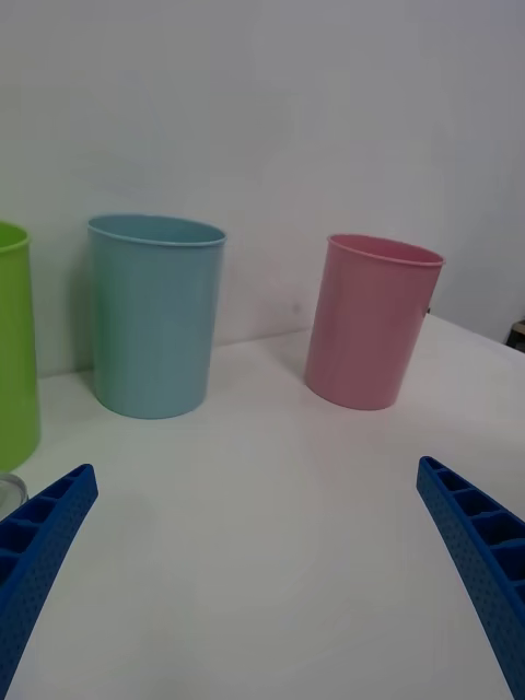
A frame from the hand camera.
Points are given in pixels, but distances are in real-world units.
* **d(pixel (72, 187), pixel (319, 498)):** 0.455 m
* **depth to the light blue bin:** 0.478 m
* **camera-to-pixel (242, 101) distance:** 0.583 m
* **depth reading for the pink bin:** 0.570 m
